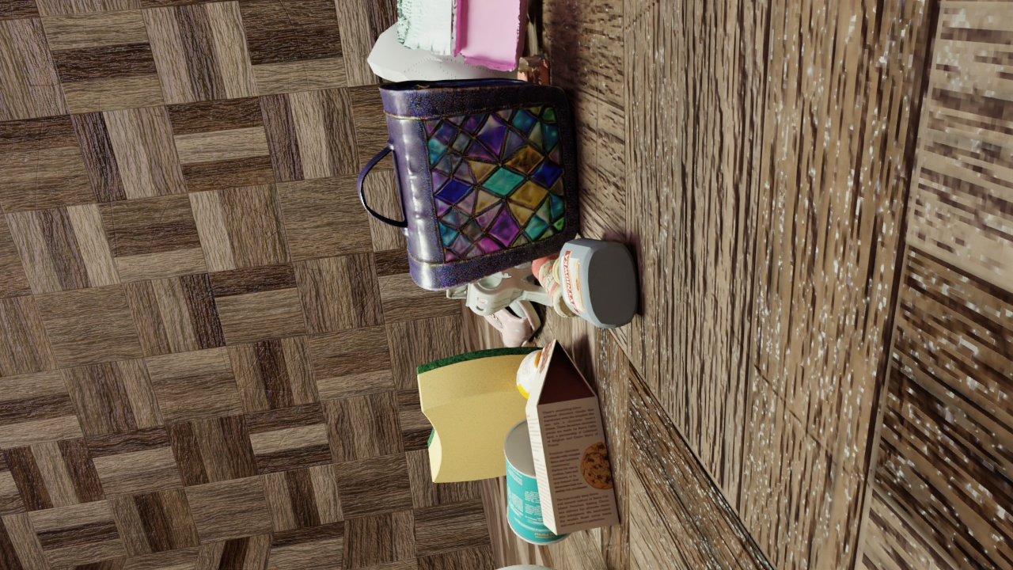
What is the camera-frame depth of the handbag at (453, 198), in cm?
77.5
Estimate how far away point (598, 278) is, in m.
0.650
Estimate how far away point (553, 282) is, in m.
0.792
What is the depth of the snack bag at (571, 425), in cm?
83.6
